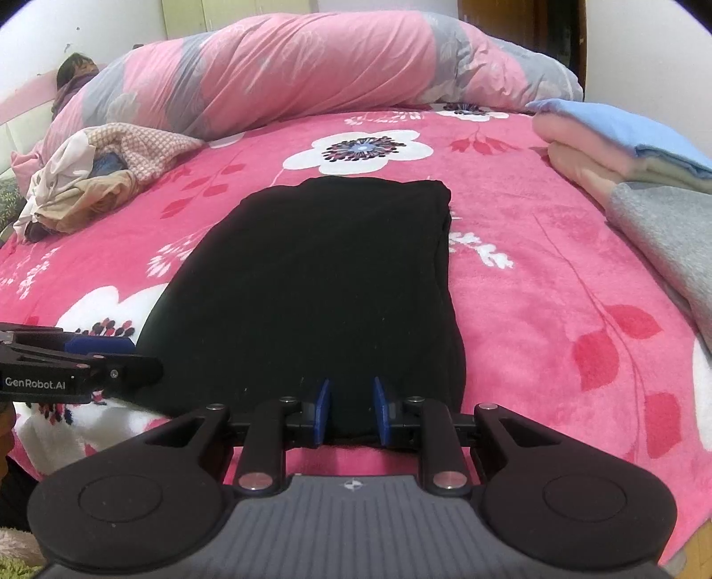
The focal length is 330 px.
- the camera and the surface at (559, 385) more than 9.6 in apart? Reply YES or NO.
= NO
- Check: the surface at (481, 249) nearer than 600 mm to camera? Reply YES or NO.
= YES
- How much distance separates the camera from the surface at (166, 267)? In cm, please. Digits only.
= 30.4
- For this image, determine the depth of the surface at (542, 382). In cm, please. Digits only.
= 15.5
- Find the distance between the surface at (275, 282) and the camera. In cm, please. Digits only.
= 23.3
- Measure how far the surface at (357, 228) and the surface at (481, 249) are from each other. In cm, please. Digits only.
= 10.6
